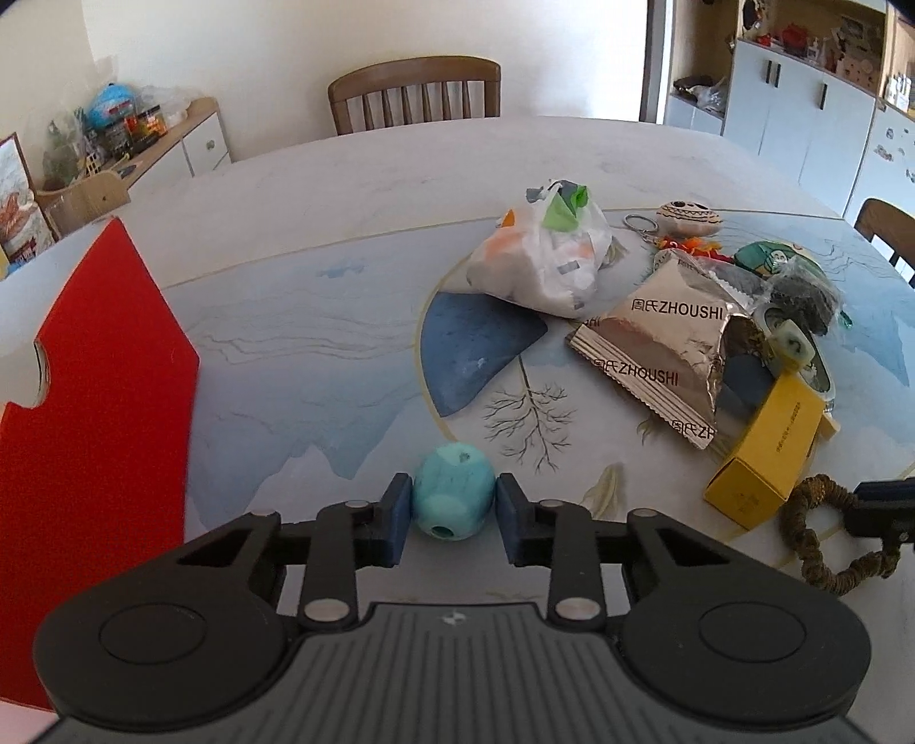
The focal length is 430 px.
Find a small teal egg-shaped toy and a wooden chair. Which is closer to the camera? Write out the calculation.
Small teal egg-shaped toy: at (453, 498), depth ≈ 13.6 cm
Wooden chair: at (420, 74), depth ≈ 89.4 cm
Depths: 13.6 < 89.4
Closer: small teal egg-shaped toy
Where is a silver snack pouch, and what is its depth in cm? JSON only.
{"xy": [663, 349], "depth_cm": 18.3}
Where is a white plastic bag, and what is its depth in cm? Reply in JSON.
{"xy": [537, 264], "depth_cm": 21.3}
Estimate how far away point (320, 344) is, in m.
0.238
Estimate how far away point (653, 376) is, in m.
0.189
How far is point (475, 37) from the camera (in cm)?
90.1
